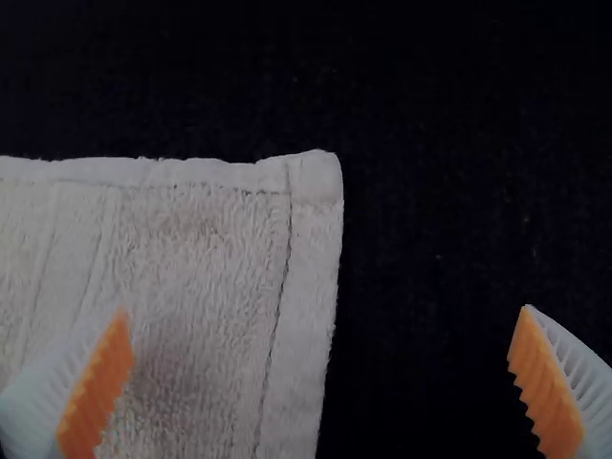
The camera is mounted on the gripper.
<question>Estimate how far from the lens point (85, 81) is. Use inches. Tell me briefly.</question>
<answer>6.5 inches from the camera.</answer>
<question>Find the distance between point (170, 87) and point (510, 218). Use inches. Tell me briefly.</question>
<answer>Around 4.3 inches, point to point.</answer>
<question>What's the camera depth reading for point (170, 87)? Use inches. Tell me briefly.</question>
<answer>6.2 inches or so.</answer>
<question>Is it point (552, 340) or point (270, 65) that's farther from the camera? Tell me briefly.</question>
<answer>Point (270, 65).</answer>
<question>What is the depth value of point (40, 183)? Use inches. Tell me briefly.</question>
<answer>That's 5.9 inches.</answer>
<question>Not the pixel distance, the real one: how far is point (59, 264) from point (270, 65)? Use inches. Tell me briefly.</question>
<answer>That's roughly 3.5 inches.</answer>
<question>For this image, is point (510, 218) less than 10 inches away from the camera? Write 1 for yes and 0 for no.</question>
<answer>1</answer>
